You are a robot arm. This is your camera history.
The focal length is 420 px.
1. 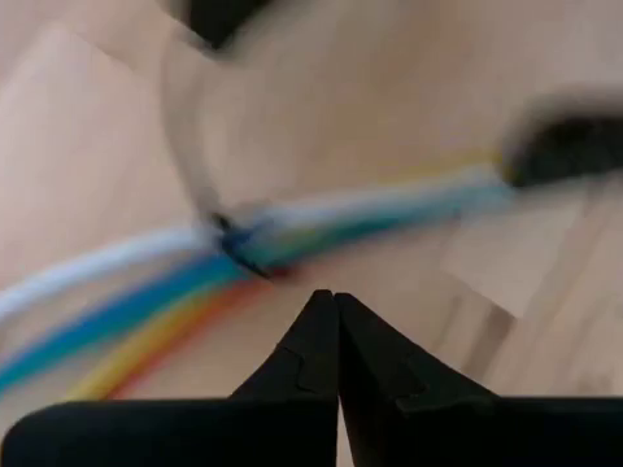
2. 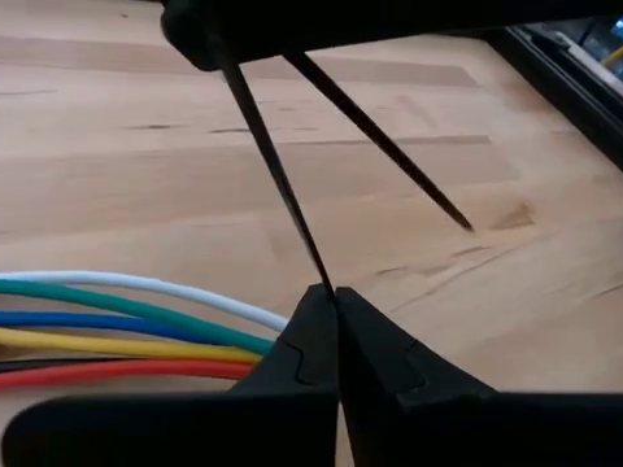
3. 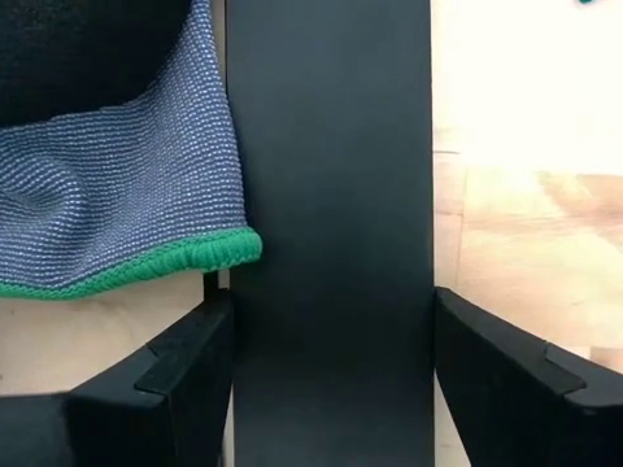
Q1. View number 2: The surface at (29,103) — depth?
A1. The range from the camera to the surface at (29,103) is 16.4cm.

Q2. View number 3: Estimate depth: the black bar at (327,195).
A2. Relative to the camera, the black bar at (327,195) sits at a depth of 10.1cm.

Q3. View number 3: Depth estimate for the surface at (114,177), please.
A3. The surface at (114,177) appears at a camera distance of 9.6cm.

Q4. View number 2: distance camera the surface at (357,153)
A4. Looking through the camera, the surface at (357,153) is about 21.2cm away.

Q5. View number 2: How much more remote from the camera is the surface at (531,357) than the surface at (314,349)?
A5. Along the optical axis, the surface at (531,357) is offset behind the surface at (314,349) by 10.1cm.

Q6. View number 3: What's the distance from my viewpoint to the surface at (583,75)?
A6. From where the picture was taken, the surface at (583,75) is about 10.2cm away.

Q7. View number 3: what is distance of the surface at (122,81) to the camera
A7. The photo places the surface at (122,81) at a depth of 9.4cm.

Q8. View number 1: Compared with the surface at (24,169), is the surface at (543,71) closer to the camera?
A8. nope

